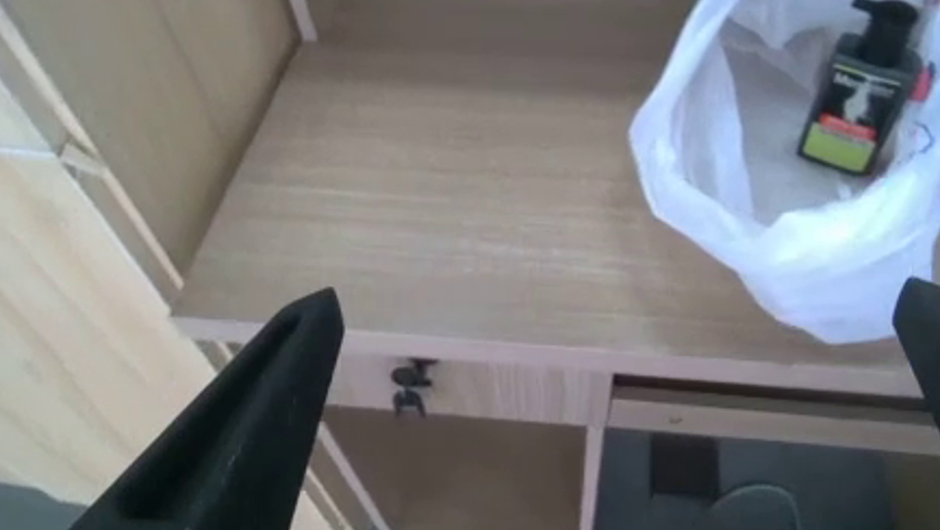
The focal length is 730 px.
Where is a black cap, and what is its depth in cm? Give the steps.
Pixel: (893, 14)
Opposite edges: (886, 1), (886, 66)
Apparent size = 66 - 1 = 65 px
True size ≈ 4.3 cm
Depth = focal length × true size / apparent size = 730 × 4.3 / 65 = 48.3 cm
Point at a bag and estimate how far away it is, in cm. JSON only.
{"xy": [821, 235], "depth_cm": 42.9}
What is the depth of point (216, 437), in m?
0.09
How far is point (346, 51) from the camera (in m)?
0.68
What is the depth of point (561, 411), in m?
0.60
